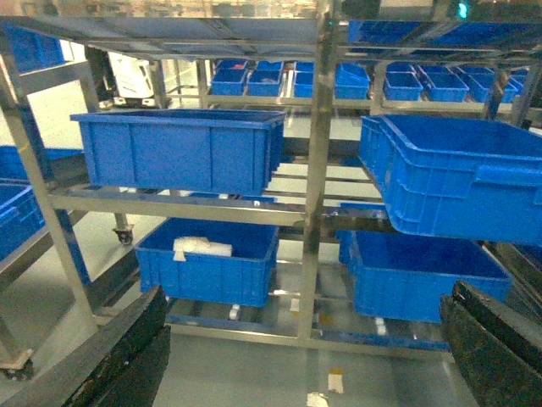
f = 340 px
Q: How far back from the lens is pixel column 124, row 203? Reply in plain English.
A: Pixel column 124, row 203 sits 80.0 cm from the camera.
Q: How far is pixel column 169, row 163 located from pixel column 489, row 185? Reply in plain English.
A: Going straight from pixel column 169, row 163 to pixel column 489, row 185 covers 65.7 cm.
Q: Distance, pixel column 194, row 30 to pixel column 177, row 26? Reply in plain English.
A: Pixel column 194, row 30 and pixel column 177, row 26 sit about 4.5 cm from each other.
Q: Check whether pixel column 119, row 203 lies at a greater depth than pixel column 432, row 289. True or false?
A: false
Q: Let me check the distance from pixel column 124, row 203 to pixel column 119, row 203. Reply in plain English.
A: A straight line from pixel column 124, row 203 to pixel column 119, row 203 would be 1.1 cm long.
